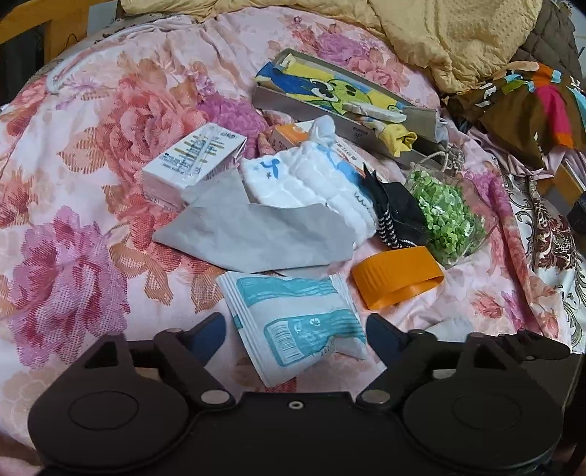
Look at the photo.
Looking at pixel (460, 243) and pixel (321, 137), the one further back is pixel (460, 243).
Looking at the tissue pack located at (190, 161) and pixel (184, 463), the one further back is the tissue pack located at (190, 161).
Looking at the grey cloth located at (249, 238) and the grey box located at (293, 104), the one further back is the grey box.
